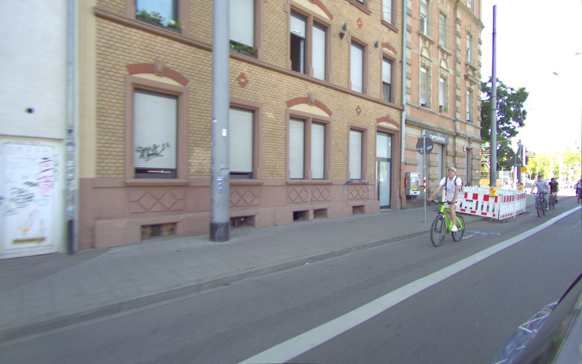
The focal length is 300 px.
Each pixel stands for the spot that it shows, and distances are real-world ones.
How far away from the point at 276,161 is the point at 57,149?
17.1 feet

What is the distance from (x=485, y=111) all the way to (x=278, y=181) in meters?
24.0

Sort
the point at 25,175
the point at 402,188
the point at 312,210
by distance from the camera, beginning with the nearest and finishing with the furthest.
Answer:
the point at 25,175
the point at 312,210
the point at 402,188

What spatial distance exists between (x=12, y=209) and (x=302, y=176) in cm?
713

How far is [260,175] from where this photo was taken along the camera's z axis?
8.60m

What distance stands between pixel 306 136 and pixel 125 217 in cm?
584

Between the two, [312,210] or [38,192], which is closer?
[38,192]

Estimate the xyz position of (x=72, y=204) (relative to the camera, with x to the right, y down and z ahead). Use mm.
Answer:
(-4100, 475, 5763)

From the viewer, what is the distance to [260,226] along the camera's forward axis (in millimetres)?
8508

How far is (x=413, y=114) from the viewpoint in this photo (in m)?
14.6

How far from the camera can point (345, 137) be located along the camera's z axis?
439 inches

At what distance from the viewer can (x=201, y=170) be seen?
294 inches

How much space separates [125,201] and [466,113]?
19.4 meters

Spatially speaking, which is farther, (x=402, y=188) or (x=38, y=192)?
(x=402, y=188)

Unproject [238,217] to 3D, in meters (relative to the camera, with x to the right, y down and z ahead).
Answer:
(-1.43, 1.09, 8.77)

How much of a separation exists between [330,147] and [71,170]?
296 inches

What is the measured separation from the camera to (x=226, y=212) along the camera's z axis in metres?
6.83

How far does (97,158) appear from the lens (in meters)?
6.03

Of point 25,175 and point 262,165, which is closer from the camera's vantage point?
point 25,175

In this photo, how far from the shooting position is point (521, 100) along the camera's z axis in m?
26.8

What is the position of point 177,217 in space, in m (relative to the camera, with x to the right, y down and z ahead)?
(-2.55, 0.88, 7.01)

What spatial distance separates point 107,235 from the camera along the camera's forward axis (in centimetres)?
608

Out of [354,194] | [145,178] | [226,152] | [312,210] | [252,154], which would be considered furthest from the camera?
[354,194]
